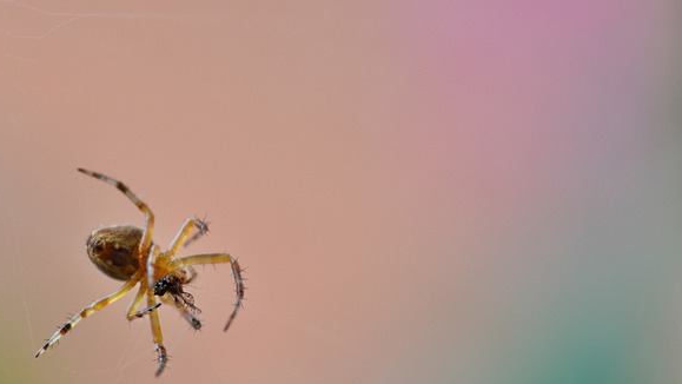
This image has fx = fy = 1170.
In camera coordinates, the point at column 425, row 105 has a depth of 10.5 cm.
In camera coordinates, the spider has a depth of 8.2 cm.
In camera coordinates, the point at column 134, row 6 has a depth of 9.1 cm.
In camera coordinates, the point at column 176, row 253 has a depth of 8.8 cm.
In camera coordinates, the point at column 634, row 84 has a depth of 10.8 cm.
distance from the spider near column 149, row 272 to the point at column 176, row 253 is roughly 0.6 cm
